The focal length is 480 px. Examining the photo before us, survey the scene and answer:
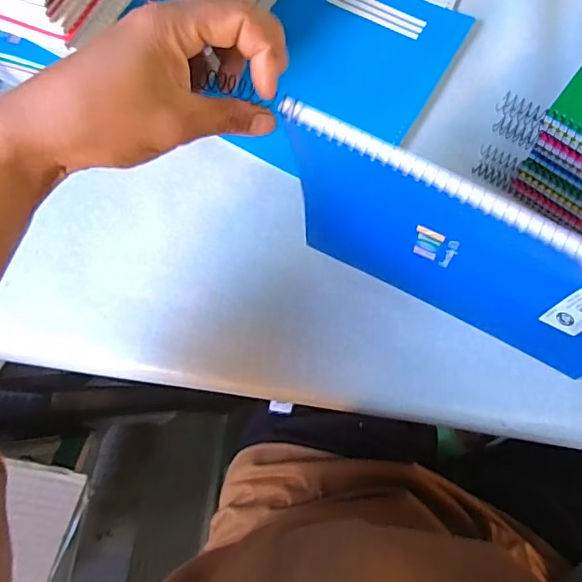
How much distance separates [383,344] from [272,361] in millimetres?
91

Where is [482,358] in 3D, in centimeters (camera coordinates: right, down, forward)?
(15.8, 5.3, 38.9)

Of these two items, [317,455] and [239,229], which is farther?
[317,455]

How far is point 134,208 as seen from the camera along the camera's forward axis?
0.47 meters

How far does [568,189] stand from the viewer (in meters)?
0.36

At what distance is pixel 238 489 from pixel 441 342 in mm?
252

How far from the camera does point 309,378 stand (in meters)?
0.41

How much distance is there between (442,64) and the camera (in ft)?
1.46

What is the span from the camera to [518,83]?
0.43m

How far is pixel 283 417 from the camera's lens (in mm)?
528

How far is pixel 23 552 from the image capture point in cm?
55.1

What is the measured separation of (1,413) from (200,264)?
54.9 centimetres

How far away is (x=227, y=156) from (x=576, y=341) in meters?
0.35

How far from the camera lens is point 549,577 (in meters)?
0.43

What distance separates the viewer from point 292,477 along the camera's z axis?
0.49 metres

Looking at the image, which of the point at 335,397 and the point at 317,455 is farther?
the point at 317,455

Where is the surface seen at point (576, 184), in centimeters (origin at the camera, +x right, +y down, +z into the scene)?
(22.9, -8.5, 34.9)

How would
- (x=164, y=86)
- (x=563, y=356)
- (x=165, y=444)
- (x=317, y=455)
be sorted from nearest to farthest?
1. (x=164, y=86)
2. (x=563, y=356)
3. (x=317, y=455)
4. (x=165, y=444)

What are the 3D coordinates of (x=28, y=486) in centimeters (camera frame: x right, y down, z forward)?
(-24.4, 17.8, 55.2)

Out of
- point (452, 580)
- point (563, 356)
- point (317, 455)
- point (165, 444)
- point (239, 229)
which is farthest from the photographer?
point (165, 444)

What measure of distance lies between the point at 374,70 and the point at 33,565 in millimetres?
584

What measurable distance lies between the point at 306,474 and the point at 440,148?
0.33 meters

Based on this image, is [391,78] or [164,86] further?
[391,78]
